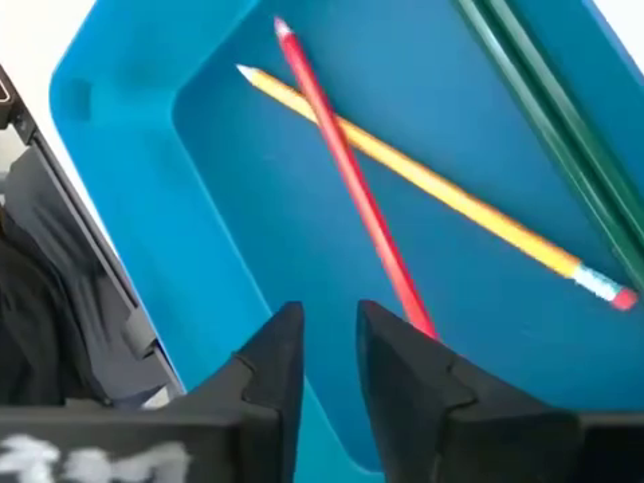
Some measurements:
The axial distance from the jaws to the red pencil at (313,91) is 10.5 centimetres.
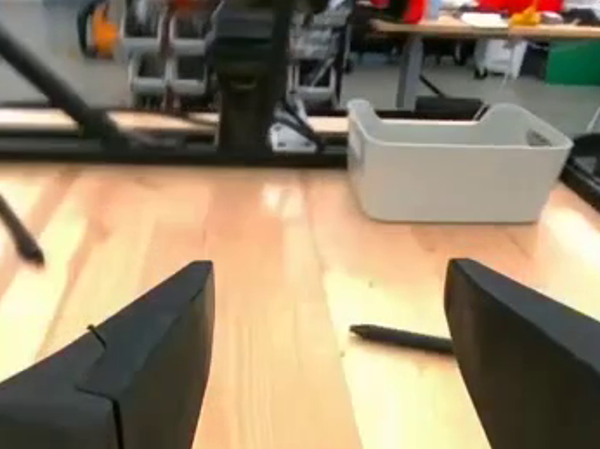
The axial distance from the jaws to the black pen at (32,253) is 30.2 centimetres.
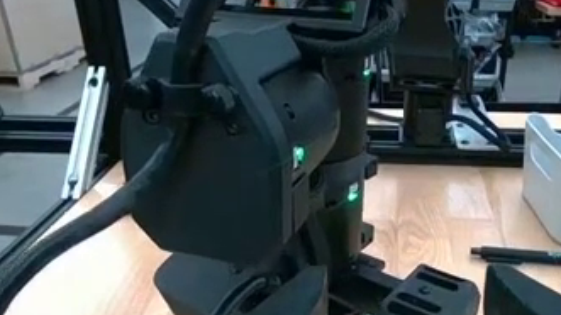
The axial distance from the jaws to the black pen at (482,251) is 32.6 centimetres.
